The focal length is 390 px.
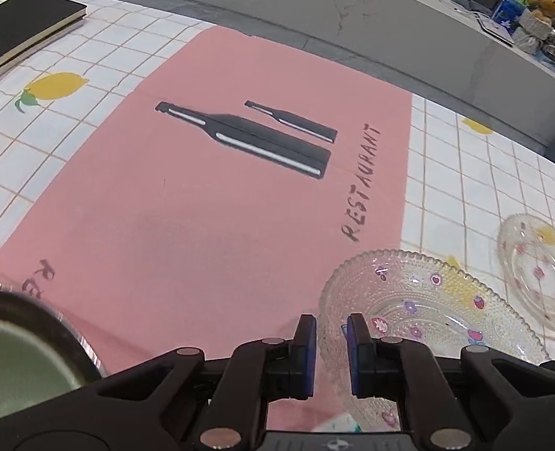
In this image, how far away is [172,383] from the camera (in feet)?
0.262

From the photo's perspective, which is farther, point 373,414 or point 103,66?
point 103,66

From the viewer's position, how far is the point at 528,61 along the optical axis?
1.140 metres

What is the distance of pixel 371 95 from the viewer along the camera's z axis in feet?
1.491

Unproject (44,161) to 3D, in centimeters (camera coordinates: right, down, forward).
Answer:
(-20.0, -5.4, 28.8)

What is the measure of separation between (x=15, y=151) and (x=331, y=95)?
1.114 feet

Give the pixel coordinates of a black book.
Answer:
(4, 38)

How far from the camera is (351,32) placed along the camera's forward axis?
1.299 m

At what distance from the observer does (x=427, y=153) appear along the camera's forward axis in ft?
1.342

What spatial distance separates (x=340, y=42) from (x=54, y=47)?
3.864ft

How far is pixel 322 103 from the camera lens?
41.8cm

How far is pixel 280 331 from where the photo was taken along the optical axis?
0.827 feet

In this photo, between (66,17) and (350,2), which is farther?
(350,2)

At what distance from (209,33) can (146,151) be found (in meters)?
0.233

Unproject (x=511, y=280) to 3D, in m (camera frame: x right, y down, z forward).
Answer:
(0.221, 0.053, 0.323)

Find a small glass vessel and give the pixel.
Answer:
(546, 274)

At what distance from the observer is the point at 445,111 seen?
0.482 metres

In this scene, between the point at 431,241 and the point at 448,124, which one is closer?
the point at 431,241

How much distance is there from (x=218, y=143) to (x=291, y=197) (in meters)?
0.083
